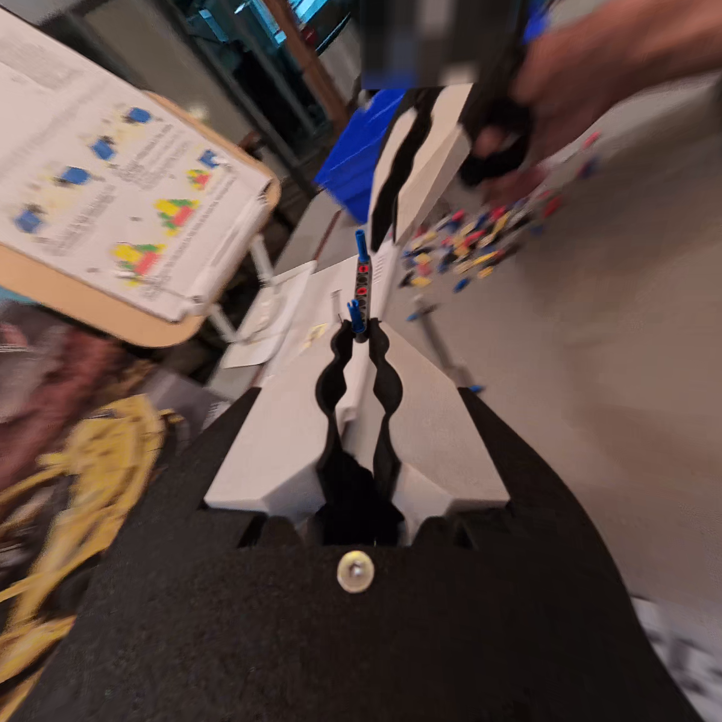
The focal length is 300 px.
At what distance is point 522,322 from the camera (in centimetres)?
24.1

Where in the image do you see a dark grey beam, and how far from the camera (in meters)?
(362,289), 0.149 meters

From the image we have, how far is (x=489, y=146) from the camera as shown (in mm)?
183

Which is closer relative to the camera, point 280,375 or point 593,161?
point 280,375

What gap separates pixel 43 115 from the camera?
0.370m

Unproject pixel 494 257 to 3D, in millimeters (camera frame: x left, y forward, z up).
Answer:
(-127, 289, 99)

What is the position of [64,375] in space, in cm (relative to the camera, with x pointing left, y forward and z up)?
(29.7, 30.3, -1.4)

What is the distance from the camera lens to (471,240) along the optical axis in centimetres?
32.7

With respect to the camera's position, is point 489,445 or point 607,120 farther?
point 607,120

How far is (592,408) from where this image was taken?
0.183 m

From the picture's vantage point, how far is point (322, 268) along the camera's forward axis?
1.745 feet

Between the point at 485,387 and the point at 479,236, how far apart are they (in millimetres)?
180

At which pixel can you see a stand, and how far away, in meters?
(169,329), 0.379 meters

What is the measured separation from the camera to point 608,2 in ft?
0.597

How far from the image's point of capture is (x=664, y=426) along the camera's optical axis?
159 millimetres

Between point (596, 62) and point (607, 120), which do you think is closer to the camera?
point (596, 62)

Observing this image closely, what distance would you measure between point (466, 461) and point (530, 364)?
17.8 cm

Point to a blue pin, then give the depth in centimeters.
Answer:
[360,242], 15.4 centimeters

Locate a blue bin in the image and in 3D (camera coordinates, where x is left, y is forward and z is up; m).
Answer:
(351, 164), at (0.013, 0.424, 0.275)

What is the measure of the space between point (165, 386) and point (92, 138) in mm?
332

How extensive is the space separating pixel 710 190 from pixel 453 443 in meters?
0.285
